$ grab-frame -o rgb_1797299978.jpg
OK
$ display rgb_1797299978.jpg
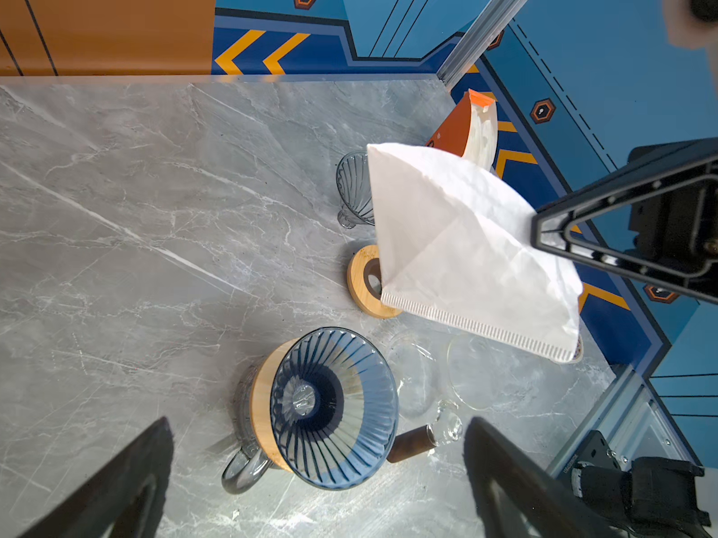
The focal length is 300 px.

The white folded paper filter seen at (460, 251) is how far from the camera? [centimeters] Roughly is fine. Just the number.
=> 17
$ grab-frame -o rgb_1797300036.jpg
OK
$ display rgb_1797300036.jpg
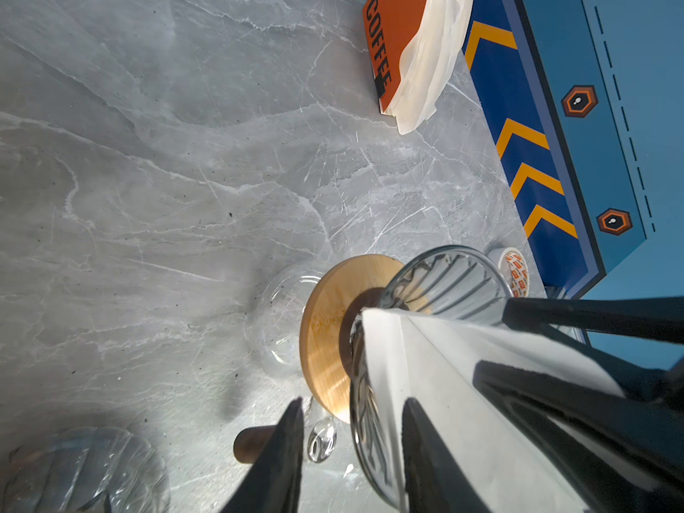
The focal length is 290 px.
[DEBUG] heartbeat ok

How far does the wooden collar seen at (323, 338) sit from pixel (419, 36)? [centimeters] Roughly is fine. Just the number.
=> 29
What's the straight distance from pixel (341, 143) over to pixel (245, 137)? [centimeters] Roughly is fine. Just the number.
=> 11
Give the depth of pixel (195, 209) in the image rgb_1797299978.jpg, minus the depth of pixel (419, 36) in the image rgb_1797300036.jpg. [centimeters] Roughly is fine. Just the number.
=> 8
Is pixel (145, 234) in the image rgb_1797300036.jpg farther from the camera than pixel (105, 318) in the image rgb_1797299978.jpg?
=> No.
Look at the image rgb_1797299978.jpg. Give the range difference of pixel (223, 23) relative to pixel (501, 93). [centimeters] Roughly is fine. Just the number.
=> -33
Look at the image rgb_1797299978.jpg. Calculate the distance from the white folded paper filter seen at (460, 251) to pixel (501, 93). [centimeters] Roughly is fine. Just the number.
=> 73
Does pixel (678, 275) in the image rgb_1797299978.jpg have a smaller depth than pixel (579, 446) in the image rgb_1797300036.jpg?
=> No.
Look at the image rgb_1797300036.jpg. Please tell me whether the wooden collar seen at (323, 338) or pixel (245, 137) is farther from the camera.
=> pixel (245, 137)
